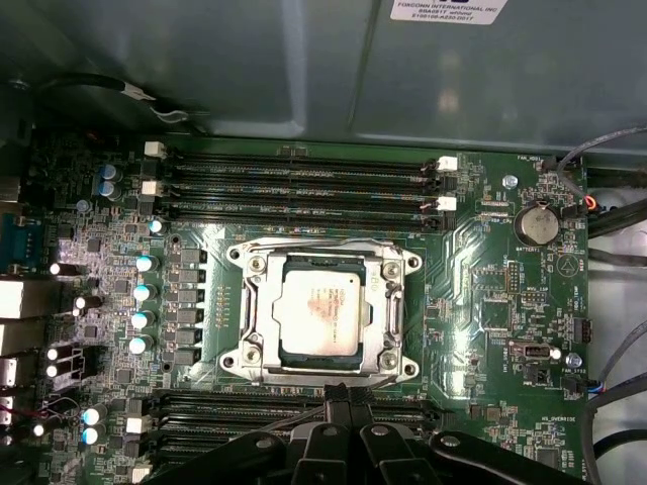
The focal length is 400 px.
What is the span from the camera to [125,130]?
0.214 m

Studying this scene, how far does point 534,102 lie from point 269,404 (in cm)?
18.6

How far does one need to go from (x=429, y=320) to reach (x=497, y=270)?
0.046 metres

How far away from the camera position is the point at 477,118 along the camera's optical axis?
18.3cm

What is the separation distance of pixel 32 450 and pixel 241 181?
0.570 ft

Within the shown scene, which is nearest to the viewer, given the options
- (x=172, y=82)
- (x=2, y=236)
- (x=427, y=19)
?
(x=427, y=19)

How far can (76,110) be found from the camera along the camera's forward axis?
0.602 feet

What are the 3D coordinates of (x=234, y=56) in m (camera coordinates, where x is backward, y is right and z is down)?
(-0.146, -0.033, -0.071)

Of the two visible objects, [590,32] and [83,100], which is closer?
[590,32]

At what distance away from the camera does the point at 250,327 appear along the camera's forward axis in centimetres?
20.3

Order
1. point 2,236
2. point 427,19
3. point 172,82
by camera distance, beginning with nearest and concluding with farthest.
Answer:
1. point 427,19
2. point 172,82
3. point 2,236

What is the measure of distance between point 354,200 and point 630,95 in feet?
0.403

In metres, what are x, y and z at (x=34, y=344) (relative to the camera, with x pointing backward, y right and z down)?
(-0.198, -0.145, 0.048)

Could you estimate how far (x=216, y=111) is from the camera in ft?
0.643

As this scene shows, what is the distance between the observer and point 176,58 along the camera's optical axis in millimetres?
150

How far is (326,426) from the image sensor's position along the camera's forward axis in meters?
0.110

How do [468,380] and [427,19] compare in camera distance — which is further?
[468,380]

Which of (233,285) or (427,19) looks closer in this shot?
(427,19)

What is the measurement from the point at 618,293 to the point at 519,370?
80 millimetres

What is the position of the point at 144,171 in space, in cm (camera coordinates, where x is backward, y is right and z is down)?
(-19.6, -8.9, -3.8)

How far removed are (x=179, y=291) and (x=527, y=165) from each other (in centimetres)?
19.8

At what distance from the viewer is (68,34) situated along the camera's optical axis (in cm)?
13.7

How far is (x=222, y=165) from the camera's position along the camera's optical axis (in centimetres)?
21.2
